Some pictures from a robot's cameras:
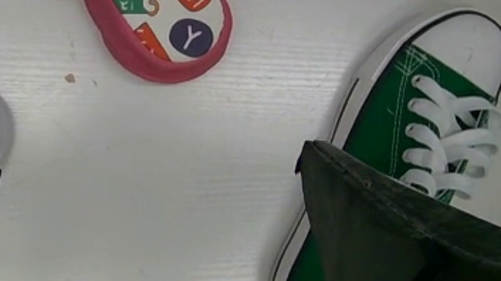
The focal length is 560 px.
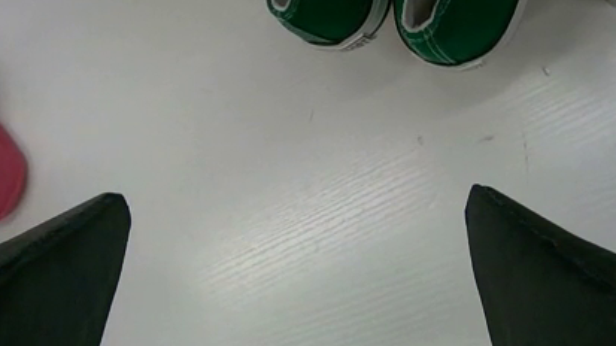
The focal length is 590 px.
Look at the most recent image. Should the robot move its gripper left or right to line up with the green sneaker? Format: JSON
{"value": "right"}
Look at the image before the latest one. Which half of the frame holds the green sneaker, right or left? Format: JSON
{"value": "right"}
